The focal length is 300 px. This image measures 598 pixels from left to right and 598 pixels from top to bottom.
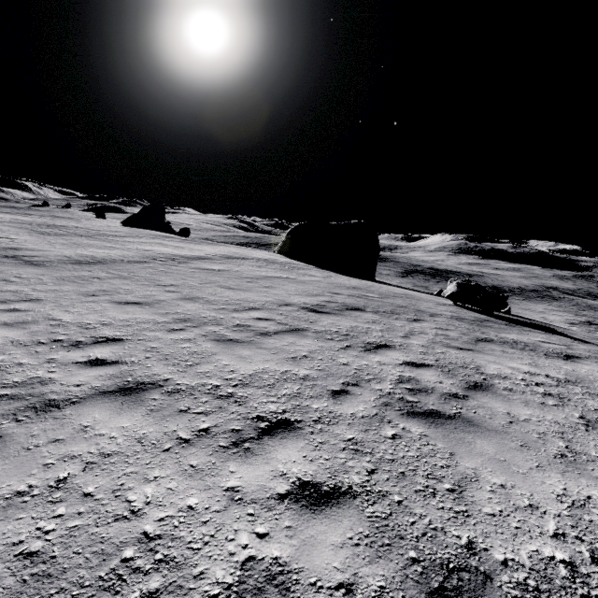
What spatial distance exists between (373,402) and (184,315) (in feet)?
18.2

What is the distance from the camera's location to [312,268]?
2423cm

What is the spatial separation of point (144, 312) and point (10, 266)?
8700 mm

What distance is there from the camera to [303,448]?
3.37 meters

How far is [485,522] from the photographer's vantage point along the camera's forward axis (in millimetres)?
2697

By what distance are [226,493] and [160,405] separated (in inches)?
68.6

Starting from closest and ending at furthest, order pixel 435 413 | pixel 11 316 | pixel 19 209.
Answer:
pixel 435 413 → pixel 11 316 → pixel 19 209

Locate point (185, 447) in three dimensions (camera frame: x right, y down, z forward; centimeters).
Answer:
(-122, 160, 322)

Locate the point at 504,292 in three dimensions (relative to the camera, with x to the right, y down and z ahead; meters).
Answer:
(46.04, -1.36, 67.12)

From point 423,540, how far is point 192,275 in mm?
13375

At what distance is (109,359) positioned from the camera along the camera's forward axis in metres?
5.09

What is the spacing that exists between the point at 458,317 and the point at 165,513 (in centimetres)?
1229

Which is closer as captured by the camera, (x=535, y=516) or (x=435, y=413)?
(x=535, y=516)

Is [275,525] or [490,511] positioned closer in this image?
[275,525]

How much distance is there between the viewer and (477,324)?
438 inches

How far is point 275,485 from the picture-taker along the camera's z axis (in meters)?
2.84

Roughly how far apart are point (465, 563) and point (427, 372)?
3817 millimetres

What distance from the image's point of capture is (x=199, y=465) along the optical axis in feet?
9.80

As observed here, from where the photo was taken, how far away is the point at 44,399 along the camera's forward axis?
382 cm

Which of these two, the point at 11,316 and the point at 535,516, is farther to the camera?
the point at 11,316

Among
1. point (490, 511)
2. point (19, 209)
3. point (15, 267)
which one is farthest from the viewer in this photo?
point (19, 209)

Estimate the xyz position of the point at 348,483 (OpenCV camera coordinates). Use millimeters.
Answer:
(484, 1819, 2947)

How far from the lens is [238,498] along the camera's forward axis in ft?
8.72
